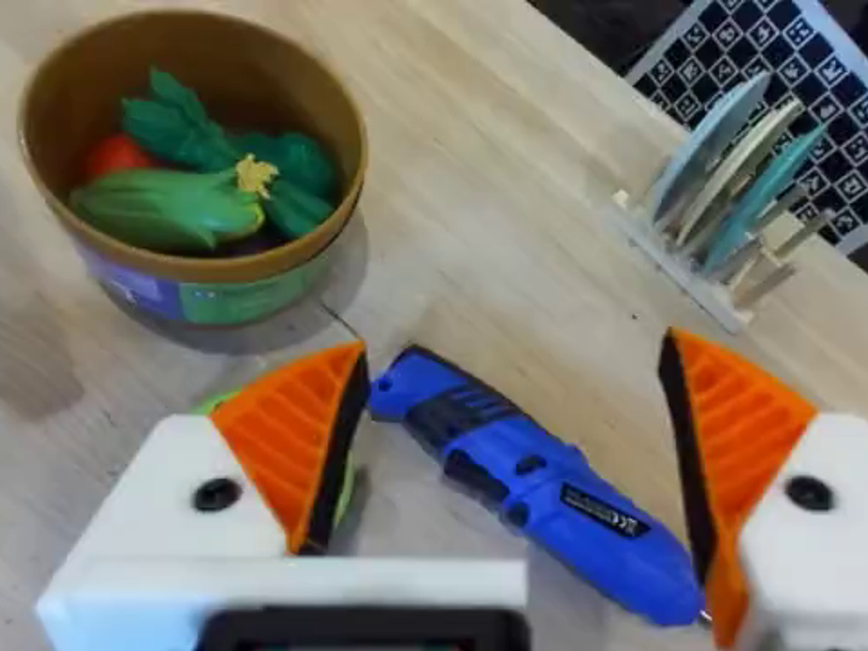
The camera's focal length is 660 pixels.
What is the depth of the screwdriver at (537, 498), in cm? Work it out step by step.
True span ≈ 5.2 cm
Edge pixels: (516, 528), (576, 447)
Span in the image = √((576 − 516)² + (528 − 447)²) = 101 px
Depth = focal length × true span ÷ span in the image = 660 × 5.2 ÷ 101 = 34.0 cm
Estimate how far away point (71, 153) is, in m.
0.30
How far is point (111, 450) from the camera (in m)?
0.32
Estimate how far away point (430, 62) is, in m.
0.48
